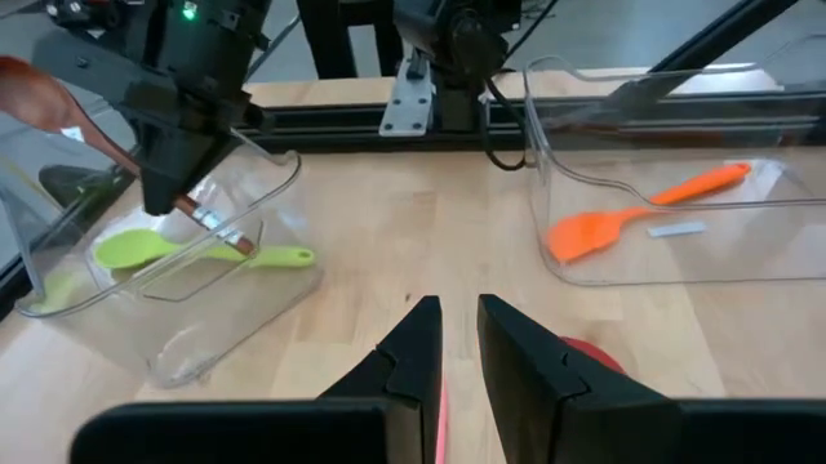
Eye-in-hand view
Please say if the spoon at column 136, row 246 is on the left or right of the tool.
Left.
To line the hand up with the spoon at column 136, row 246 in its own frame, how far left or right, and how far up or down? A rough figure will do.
10 inches to the left, 3 inches down.
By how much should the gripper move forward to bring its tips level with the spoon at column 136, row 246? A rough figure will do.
About 10 inches.
